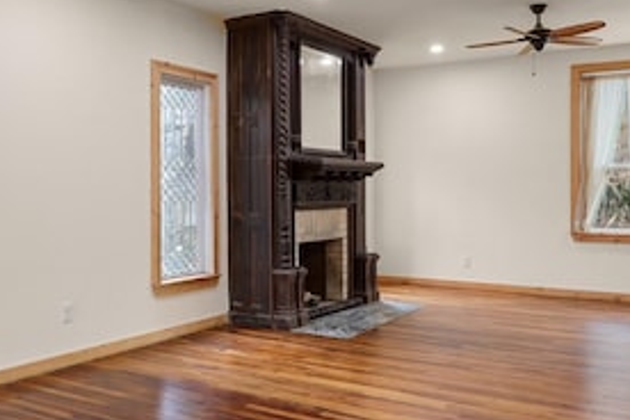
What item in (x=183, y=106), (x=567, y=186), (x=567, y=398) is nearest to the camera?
(x=567, y=398)

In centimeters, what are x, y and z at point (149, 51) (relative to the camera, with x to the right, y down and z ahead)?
(-129, -125, 530)

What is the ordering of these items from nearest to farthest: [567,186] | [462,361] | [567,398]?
[567,398] → [462,361] → [567,186]

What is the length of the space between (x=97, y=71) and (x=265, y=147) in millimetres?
1527

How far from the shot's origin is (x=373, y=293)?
22.9 ft

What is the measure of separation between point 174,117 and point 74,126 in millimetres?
1106

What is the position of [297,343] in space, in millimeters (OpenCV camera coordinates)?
(-128, 1037, 5306)

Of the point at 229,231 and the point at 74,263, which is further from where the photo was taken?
the point at 229,231

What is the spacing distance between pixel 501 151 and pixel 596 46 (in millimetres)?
1501

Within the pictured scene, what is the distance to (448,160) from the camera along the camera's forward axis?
26.5 ft

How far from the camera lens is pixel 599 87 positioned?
7112 millimetres

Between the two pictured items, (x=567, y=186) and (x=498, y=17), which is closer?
(x=498, y=17)

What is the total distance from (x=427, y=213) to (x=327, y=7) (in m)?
3.37

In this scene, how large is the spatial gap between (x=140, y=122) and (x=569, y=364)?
3.58 meters

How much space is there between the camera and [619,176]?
705cm

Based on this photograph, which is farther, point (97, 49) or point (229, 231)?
point (229, 231)

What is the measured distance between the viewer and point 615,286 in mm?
7056

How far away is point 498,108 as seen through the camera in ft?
25.3

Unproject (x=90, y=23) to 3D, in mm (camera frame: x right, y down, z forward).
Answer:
(-1598, -1331, 4830)

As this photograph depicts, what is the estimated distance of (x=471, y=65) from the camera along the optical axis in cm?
788

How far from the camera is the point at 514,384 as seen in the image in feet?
13.5

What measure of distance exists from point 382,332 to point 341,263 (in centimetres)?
132

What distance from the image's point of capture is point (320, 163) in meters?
5.96
